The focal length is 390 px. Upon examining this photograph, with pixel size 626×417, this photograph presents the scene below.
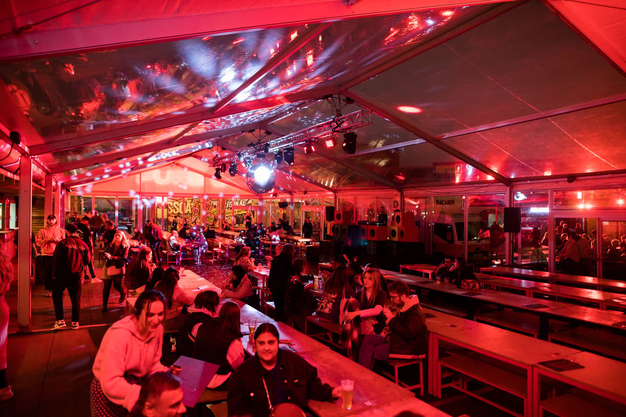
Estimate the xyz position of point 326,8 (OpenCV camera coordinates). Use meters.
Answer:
(0.09, -1.40, 2.73)

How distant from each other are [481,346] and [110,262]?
237 inches

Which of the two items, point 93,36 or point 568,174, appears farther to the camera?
point 568,174

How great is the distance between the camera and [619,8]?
3.42 m

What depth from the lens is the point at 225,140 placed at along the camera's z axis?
13305mm

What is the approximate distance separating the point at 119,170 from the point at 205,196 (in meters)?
6.13

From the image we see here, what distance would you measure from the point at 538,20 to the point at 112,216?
19454 mm

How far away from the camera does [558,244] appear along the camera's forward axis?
9219 millimetres

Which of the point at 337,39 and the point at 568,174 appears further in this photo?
the point at 568,174

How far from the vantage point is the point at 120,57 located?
9.27 feet

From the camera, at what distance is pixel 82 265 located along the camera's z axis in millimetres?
5750

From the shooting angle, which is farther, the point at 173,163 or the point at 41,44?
the point at 173,163

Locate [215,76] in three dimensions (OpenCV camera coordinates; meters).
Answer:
(-1.07, -1.45, 4.30)

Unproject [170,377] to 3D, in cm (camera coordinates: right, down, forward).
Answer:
(-66, 78, 182)

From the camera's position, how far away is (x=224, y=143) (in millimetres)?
13727

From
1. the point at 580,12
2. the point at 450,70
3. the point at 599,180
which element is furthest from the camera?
the point at 599,180

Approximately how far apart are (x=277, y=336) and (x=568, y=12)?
166 inches

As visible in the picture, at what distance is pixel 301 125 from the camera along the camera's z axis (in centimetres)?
1053

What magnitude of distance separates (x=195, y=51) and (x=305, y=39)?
1307mm

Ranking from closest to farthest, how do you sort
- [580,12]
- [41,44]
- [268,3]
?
[41,44] < [268,3] < [580,12]

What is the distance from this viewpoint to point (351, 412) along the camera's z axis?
2268mm

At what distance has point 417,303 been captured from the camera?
3.83 m

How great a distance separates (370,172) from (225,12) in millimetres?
10532
